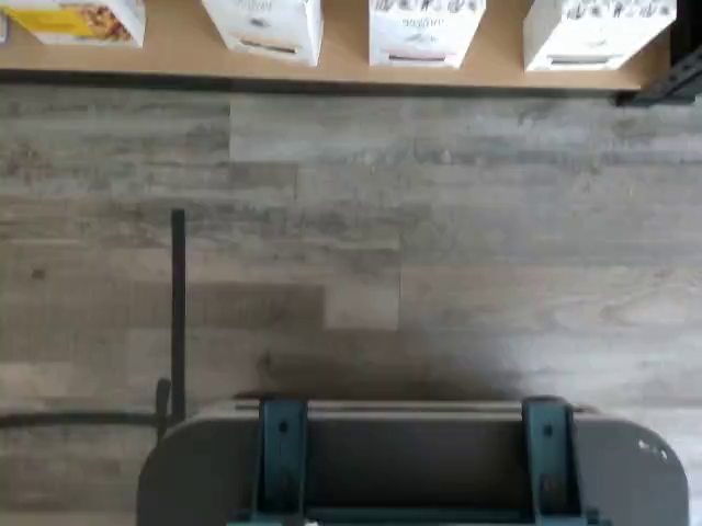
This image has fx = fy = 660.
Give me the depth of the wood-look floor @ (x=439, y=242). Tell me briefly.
About 941mm from the camera.
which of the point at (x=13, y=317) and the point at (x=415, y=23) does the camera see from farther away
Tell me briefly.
Probably the point at (x=13, y=317).
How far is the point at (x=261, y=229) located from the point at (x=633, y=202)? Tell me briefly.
It's about 529mm.
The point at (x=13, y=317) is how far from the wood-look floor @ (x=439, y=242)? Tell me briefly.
613mm
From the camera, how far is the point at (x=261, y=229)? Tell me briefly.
Estimated at 944mm.
